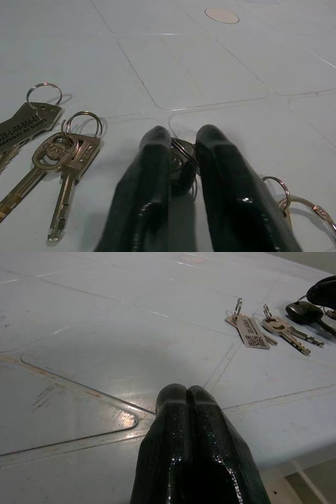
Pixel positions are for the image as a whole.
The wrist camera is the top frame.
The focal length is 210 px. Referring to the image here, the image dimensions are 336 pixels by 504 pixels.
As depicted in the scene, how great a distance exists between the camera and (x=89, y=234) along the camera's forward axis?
0.092 meters

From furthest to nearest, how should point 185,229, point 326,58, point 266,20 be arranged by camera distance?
point 266,20, point 326,58, point 185,229

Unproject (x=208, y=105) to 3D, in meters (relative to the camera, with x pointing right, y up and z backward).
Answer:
(0.030, 0.013, -0.162)

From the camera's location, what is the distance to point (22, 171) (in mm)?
106

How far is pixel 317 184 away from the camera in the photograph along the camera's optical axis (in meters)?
0.127

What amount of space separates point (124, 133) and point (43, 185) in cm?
5.1

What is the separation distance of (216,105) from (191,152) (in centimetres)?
5.5

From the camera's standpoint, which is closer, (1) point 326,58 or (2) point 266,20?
(1) point 326,58

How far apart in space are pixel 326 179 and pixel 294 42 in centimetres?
21.1

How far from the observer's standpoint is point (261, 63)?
221mm

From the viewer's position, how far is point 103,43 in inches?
7.82

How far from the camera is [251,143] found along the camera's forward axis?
0.142m

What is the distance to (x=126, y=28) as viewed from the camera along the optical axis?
22.5 cm

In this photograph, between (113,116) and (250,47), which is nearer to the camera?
(113,116)

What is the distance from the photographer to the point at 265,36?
27.1 centimetres

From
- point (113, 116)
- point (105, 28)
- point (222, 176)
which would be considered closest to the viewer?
point (222, 176)

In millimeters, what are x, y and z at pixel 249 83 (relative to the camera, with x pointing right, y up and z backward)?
(74, 35, -192)

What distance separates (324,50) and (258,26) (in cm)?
8.9

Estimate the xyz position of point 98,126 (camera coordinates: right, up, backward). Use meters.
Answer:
(-0.044, -0.002, -0.133)

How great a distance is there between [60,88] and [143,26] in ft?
0.422

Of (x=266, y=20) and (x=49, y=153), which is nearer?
(x=49, y=153)

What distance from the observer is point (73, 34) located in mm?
201

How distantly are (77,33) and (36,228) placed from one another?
0.178 metres
